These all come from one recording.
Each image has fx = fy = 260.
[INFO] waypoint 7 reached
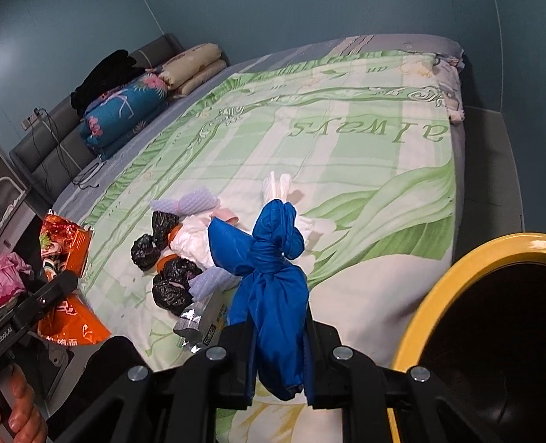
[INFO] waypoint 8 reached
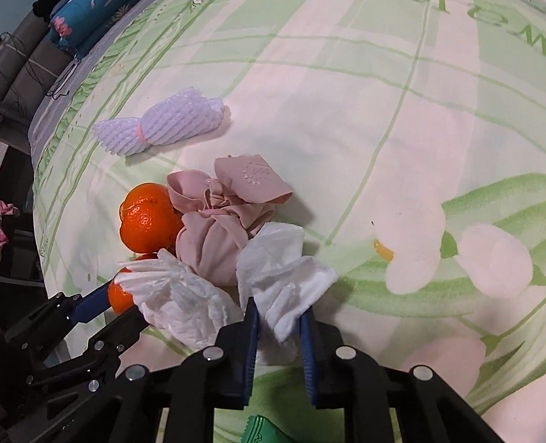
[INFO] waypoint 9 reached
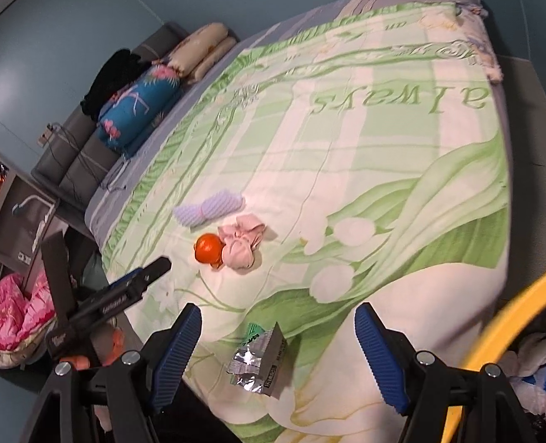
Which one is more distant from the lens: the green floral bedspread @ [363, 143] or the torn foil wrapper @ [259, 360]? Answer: The green floral bedspread.
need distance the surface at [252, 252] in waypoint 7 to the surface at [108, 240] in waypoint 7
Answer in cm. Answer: 64.0 cm.
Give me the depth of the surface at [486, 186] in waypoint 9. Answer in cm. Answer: 21.5 cm.
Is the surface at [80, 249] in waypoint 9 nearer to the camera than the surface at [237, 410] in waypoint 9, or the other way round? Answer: The surface at [237, 410] in waypoint 9.
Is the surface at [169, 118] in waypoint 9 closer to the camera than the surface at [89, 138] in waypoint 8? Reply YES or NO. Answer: NO.
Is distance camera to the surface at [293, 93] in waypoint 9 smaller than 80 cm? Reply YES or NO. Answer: YES.
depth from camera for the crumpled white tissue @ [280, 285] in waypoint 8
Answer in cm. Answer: 11.4 cm.
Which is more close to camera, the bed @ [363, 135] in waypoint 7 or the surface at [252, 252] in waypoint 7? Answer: The surface at [252, 252] in waypoint 7.
